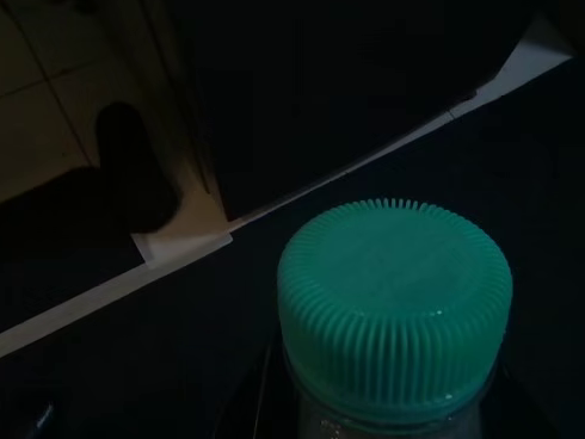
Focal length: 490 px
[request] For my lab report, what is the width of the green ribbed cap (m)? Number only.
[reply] 0.032
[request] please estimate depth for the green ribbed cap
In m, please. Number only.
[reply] 0.062
